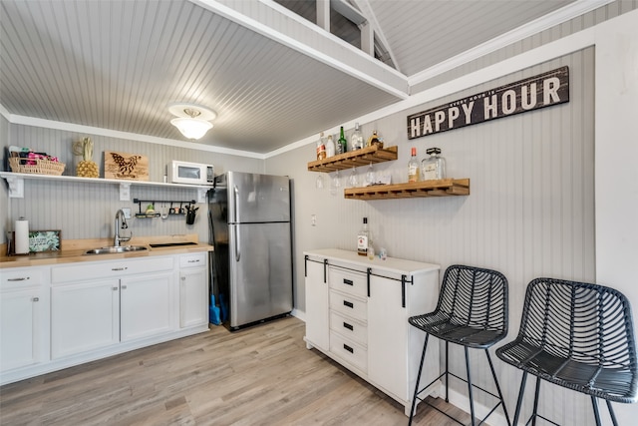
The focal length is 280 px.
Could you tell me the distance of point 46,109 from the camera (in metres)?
2.52

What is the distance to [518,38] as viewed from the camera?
164 centimetres

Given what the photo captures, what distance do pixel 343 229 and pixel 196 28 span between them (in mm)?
2090

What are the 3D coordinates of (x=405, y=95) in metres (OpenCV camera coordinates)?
(0.68, -0.93, 2.21)

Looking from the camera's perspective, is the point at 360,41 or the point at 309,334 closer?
the point at 360,41

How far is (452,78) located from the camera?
6.43ft

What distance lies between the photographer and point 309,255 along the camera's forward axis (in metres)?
2.70

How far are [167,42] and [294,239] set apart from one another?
2578 mm

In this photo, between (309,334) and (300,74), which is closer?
(300,74)

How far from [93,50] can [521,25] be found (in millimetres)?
2475

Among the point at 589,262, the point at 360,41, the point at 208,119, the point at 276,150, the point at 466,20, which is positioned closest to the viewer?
the point at 589,262

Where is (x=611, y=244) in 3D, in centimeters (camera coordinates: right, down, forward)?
(138, 15, 132)

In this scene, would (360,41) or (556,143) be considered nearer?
(556,143)

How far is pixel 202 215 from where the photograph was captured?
3719mm

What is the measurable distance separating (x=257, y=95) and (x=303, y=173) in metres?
1.37

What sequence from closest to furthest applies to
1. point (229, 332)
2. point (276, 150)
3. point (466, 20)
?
point (466, 20)
point (229, 332)
point (276, 150)

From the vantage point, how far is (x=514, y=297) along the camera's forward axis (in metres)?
1.69

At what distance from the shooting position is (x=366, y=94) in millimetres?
2195

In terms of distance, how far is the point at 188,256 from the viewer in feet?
9.94

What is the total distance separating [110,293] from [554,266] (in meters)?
3.41

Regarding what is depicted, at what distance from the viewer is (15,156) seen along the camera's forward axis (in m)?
2.48

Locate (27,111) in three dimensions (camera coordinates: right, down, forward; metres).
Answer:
(-2.67, -0.93, 2.55)

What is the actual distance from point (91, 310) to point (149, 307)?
451 mm
